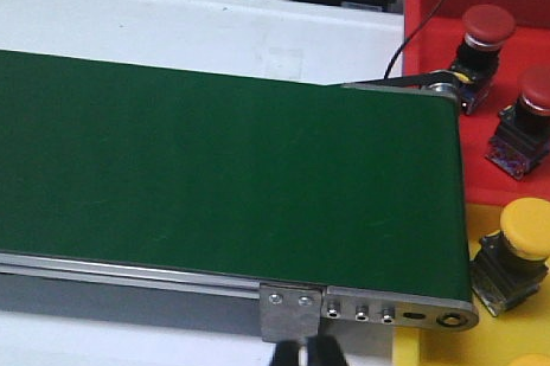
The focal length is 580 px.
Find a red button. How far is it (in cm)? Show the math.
Pixel: (491, 25)
Edge pixels: (464, 24), (515, 24)
Size in pixels = 515 - 464 = 51 px
Real size ≈ 3.5 cm
Depth = focal length × real size / size in pixels = 580 × 3.5 / 51 = 39.8 cm
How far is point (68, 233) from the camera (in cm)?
30.7
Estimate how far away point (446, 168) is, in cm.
34.7
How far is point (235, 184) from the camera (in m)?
0.33
